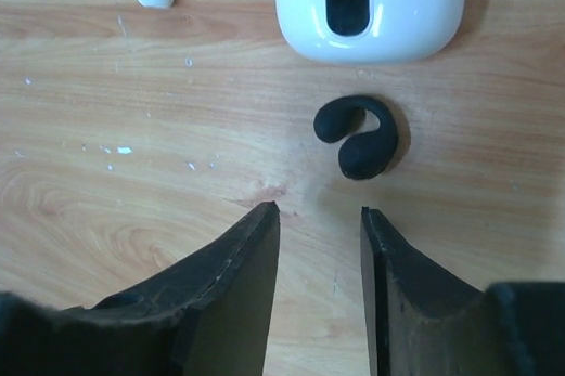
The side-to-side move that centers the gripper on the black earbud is 1.6 cm right.
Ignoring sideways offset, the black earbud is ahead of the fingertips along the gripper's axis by 1.0 cm.
